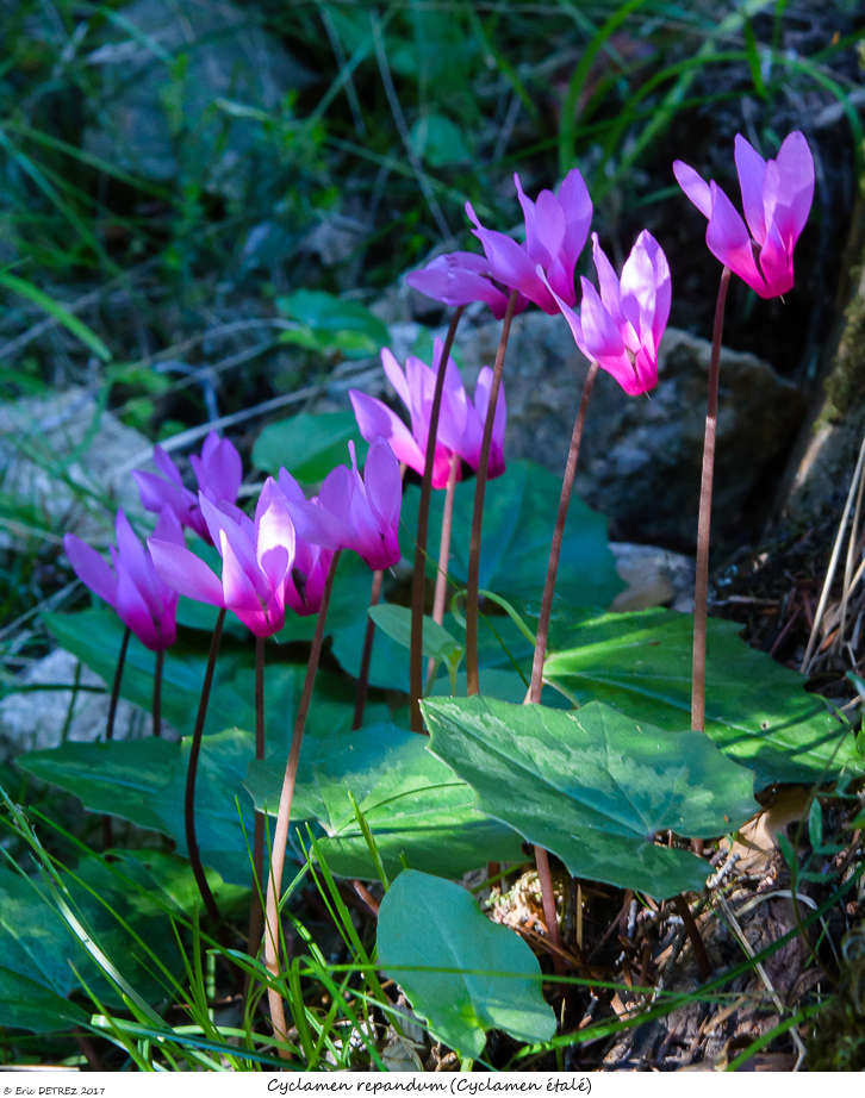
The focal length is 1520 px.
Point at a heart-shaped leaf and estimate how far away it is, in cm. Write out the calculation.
Location: (593, 785)
Edges: (427, 723), (729, 830)
Apparent size = √((729 − 427)² + (830 − 723)²) = 320 px
Real size ≈ 7.4 cm
Depth = focal length × real size / apparent size = 1520 × 7.4 / 320 = 35.1 cm
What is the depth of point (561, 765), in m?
0.356
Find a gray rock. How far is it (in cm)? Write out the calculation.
Location: (646, 429)
Edges: (458, 353), (772, 472)
Apparent size = √((772 − 458)² + (472 − 353)²) = 336 px
Real size ≈ 14.4 cm
Depth = focal length × real size / apparent size = 1520 × 14.4 / 336 = 65.1 cm
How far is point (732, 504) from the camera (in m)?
0.638
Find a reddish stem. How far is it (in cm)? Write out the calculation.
Location: (286, 818)
Edges: (282, 1058), (336, 554)
Apparent size = √((336 − 282)² + (1058 − 554)²) = 507 px
Real size ≈ 11.9 cm
Depth = focal length × real size / apparent size = 1520 × 11.9 / 507 = 35.7 cm
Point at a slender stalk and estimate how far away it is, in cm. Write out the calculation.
Location: (545, 634)
Edges: (559, 967), (592, 362)
Apparent size = √((592 − 559)² + (967 − 362)²) = 606 px
Real size ≈ 14.8 cm
Depth = focal length × real size / apparent size = 1520 × 14.8 / 606 = 37.1 cm
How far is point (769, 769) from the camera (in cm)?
37.8
